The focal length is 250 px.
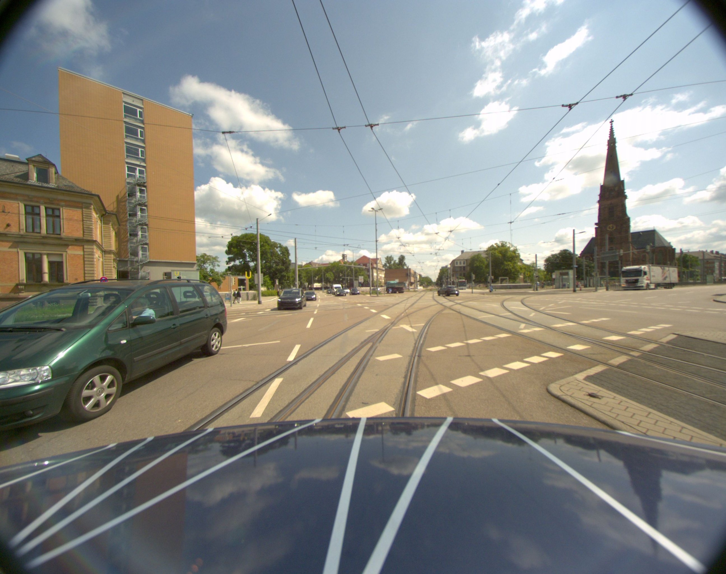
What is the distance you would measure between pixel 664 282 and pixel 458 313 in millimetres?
51830

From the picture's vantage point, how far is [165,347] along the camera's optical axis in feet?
14.3

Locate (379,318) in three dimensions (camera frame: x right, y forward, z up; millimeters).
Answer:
(805, 14105, -1572)

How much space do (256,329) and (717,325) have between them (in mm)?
17811

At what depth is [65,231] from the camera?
75.6 ft

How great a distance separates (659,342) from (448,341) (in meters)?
5.68

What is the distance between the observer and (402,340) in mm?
8150

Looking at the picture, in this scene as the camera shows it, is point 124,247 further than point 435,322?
Yes

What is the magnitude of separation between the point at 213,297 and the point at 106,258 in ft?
116

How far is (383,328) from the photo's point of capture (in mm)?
10528

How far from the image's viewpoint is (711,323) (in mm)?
10213

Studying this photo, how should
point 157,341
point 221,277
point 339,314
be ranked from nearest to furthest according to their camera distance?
point 157,341, point 339,314, point 221,277

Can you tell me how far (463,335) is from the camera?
8.91 meters

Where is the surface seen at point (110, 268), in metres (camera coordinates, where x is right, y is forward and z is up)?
(-29.71, 29.78, 2.55)

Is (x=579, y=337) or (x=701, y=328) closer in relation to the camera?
(x=579, y=337)

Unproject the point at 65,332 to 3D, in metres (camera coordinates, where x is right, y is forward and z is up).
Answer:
(-4.92, 4.20, -0.69)

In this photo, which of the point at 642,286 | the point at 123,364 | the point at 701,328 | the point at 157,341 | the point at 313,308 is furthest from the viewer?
the point at 642,286

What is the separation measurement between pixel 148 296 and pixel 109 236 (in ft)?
121

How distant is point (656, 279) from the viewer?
133ft

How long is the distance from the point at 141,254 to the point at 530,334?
61579mm

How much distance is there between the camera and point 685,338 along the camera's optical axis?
7460 mm

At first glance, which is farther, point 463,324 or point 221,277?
point 221,277

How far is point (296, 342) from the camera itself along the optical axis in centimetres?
790
